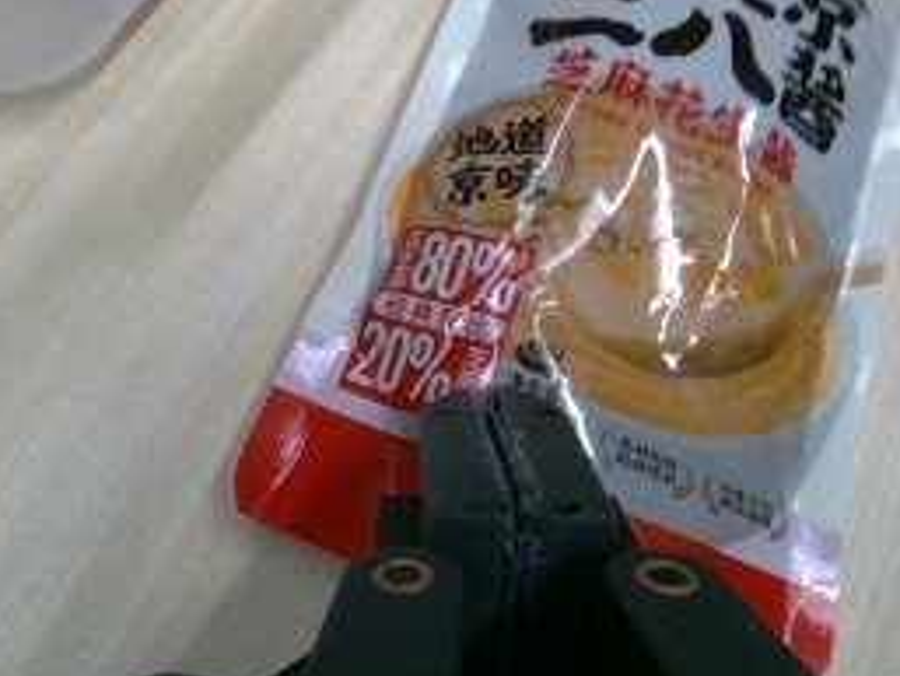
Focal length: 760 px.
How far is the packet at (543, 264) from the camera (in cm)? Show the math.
Actual size ≈ 9.1 cm
Opposite edges: (358, 229), (874, 327)
Apparent size = sqrt((874 - 358)^2 + (327 - 229)^2) = 525 px
Depth = focal length * actual size / apparent size = 760 * 9.1 / 525 = 13.2 cm
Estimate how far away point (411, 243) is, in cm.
12.4
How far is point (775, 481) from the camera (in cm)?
12.1
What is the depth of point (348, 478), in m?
0.117
